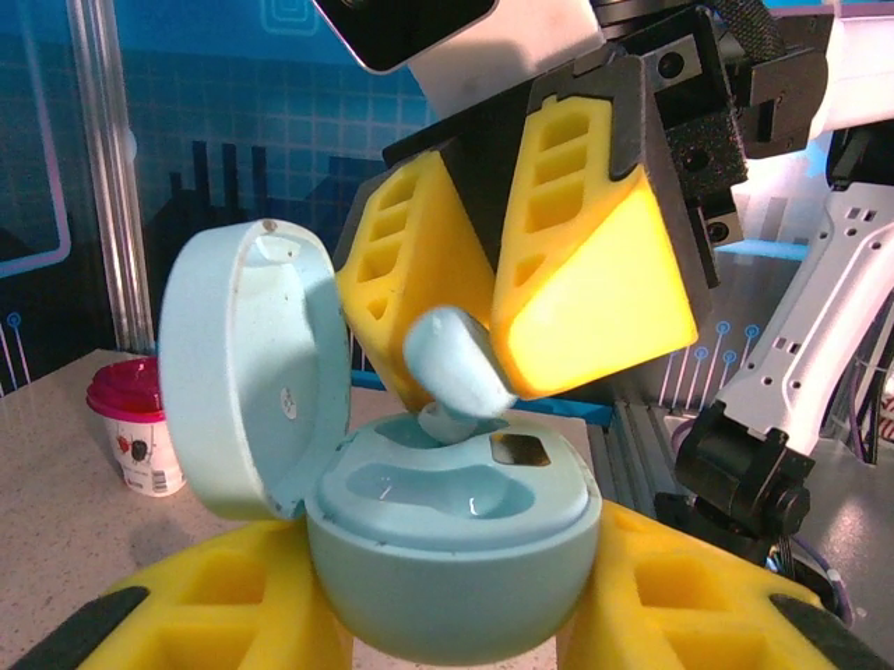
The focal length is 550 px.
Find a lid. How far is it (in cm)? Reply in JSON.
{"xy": [277, 366], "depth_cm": 8.6}
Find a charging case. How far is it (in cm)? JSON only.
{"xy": [454, 552], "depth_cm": 5.8}
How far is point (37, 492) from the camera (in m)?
0.50
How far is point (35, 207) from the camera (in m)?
0.66
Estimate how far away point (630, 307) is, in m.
0.09
